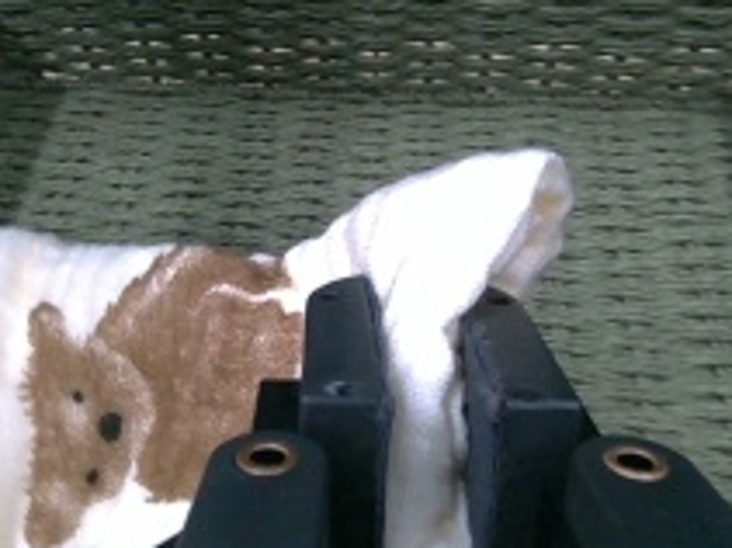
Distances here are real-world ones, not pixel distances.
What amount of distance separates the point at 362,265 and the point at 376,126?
0.815 ft

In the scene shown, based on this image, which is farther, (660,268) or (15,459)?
(660,268)

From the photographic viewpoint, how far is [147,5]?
1.006ft

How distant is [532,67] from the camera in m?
0.327

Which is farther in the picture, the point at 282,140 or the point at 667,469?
the point at 282,140

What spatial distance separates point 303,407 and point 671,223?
0.272 meters

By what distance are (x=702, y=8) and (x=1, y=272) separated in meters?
0.278

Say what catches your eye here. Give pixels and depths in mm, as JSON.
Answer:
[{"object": "basket floor", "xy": [640, 216], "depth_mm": 312}]

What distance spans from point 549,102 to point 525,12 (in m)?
0.053

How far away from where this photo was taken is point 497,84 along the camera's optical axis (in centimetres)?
33.7

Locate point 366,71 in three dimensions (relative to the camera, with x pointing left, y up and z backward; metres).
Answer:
(0.000, 0.089, -0.334)

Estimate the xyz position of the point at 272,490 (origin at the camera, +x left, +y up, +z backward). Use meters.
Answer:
(0.008, -0.018, -0.063)

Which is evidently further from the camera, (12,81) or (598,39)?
(12,81)

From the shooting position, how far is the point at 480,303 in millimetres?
93

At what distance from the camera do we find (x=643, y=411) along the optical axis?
0.266 meters

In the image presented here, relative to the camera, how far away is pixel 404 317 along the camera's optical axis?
3.51 inches

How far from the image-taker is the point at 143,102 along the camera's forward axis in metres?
0.342

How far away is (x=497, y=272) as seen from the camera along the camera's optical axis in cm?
9.4
